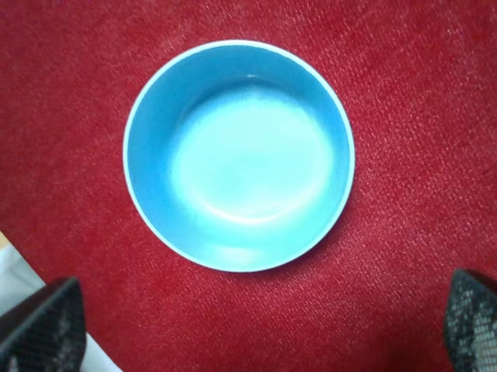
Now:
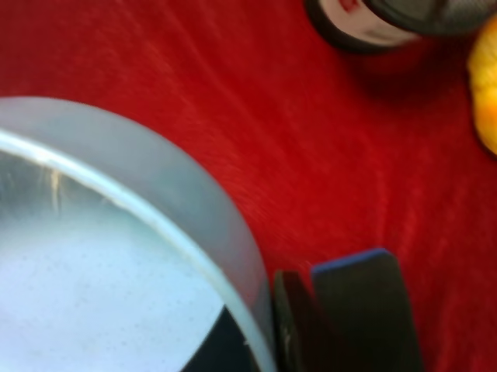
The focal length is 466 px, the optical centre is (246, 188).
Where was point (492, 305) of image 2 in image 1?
out of view
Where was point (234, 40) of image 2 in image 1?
out of view
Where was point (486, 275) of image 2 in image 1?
out of view
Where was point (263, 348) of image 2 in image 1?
moved
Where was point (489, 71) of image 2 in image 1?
out of view
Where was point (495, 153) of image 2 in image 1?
out of view
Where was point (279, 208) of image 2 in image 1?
out of view
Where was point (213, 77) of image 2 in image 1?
out of view
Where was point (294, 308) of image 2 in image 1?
on the gripper
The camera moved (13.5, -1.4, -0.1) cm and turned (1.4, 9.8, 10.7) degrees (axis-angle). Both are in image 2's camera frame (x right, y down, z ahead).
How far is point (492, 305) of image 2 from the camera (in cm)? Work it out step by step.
Same point in image 1: out of view, so can't triangulate
Depth ≈ 32.6 cm
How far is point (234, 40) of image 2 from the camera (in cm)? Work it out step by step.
Same point in image 1: out of view, so can't triangulate
Depth ≈ 28.2 cm
